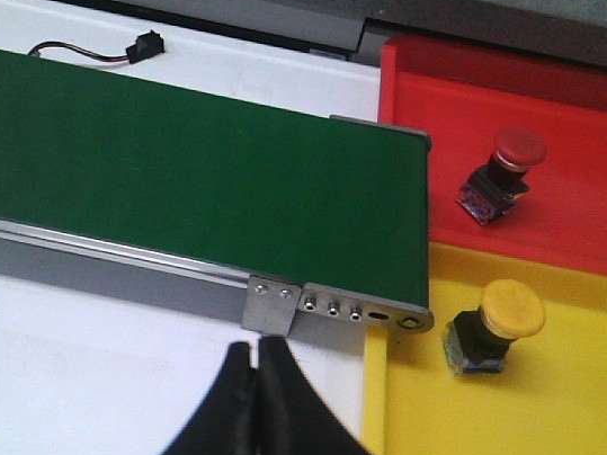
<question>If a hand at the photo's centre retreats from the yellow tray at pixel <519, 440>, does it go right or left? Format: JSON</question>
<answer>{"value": "left"}</answer>
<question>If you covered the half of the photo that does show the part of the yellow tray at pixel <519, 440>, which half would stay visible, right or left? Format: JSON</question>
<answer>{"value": "left"}</answer>
